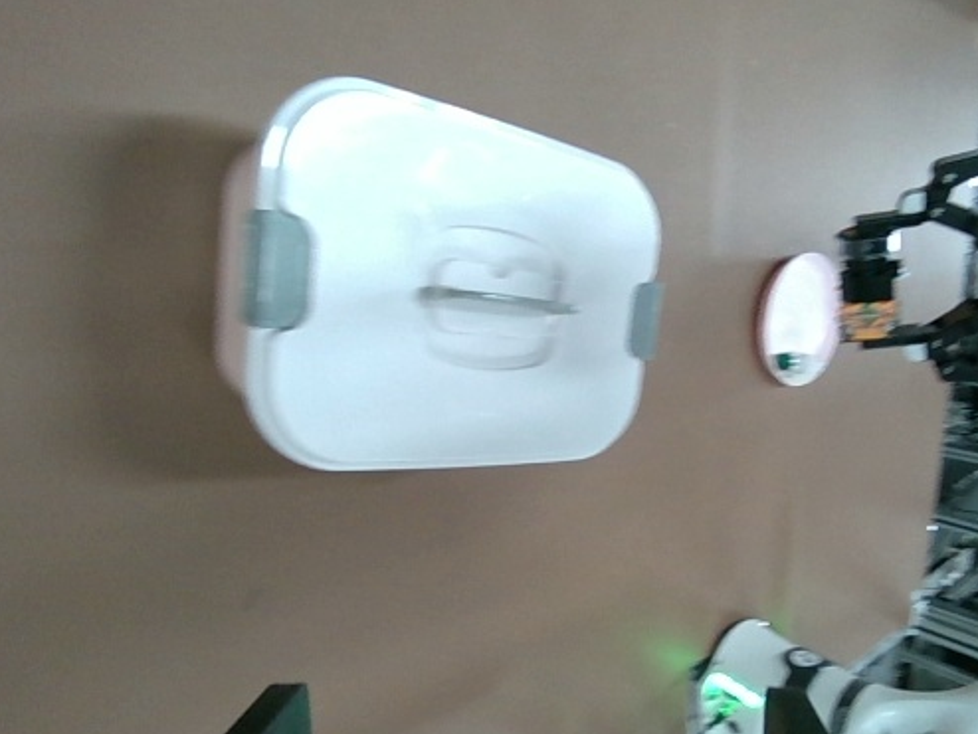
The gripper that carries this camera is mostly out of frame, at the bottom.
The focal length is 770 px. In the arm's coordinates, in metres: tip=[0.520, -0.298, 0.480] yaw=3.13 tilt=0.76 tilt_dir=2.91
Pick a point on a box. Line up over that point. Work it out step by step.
Box: at (383, 372)
Going straight down, the gripper lands at: (73, 417)
Error right in the image ≈ 0.148 m
Error up in the image ≈ 0.027 m
Image right, in the arm's axes = (cos(yaw), sin(yaw)) = (cos(3.13), sin(3.13)) = (-1.000, 0.012)
Image up, in the arm's axes = (-sin(yaw), cos(yaw)) = (-0.012, -1.000)
Move = error right × image right + error up × image up = 0.148 × (-1.000, 0.012) + 0.027 × (-0.012, -1.000) = (-0.148, -0.025) m
Goal = tip + move = (0.520, -0.298) + (-0.148, -0.025) = (0.372, -0.323) m
Length of the move = √((-0.148)² + (-0.025)²) = 0.150 m
Lined up before moving (within 0.02 m)? 0.150 ≥ 0.02, so no
